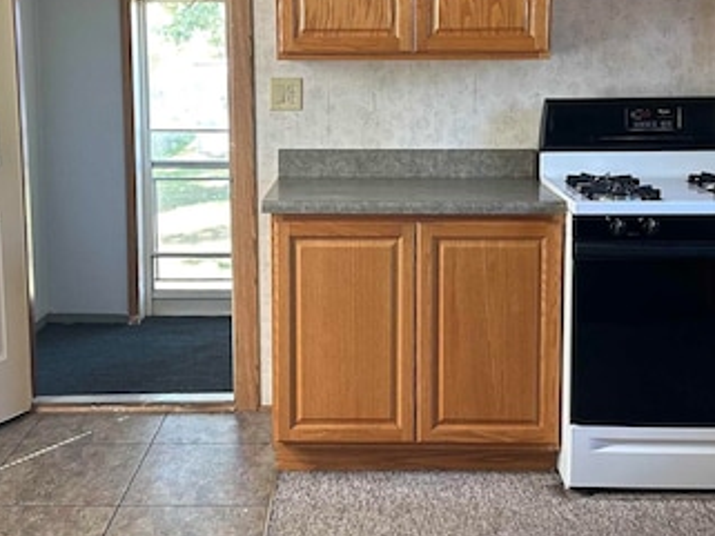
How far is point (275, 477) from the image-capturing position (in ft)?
9.84

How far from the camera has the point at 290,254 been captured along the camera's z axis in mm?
2806

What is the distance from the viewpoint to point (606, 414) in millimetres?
2820

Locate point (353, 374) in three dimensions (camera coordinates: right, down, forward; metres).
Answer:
(-0.01, 0.33, 2.90)

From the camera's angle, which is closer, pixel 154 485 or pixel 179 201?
pixel 154 485

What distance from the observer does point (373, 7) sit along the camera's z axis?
288 centimetres

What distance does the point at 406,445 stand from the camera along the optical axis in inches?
117

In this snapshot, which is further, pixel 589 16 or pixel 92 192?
pixel 92 192

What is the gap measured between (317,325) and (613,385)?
35.4 inches

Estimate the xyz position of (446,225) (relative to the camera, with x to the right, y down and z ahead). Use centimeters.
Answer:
(27, -13, 278)

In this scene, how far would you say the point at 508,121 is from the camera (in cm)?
329

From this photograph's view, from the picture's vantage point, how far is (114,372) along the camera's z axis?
14.2 feet

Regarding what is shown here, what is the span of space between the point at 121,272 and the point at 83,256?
229 millimetres

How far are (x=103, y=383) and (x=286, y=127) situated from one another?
160 cm

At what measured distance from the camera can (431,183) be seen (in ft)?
10.5

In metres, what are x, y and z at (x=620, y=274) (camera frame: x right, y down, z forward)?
(0.75, 0.02, 2.69)

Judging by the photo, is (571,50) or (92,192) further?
(92,192)

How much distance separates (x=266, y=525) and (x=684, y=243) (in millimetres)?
1439

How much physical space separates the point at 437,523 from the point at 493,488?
29 centimetres

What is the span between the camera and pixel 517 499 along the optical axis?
9.40 ft

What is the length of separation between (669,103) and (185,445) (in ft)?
6.72

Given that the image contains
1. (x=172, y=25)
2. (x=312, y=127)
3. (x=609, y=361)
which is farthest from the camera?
(x=172, y=25)

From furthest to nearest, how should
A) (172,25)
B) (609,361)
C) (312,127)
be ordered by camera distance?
(172,25) > (312,127) > (609,361)
